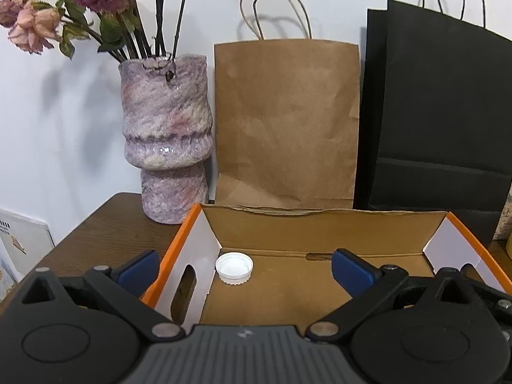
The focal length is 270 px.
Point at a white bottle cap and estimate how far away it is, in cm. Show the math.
Location: (234, 267)
Edge pixels: (215, 268), (252, 268)
Size in the image = 252 - 215 = 37 px
Real size ~ 4.2 cm
Depth = focal length * real size / size in the image = 270 * 4.2 / 37 = 30.6 cm
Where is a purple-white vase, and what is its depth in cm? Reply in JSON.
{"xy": [166, 138], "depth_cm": 33.4}
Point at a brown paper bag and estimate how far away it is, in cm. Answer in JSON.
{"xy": [285, 123], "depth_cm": 35.7}
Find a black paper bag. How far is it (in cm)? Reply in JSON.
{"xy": [440, 116], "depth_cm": 27.1}
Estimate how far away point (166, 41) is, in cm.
39.6
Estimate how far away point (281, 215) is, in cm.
31.5
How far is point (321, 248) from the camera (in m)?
0.329
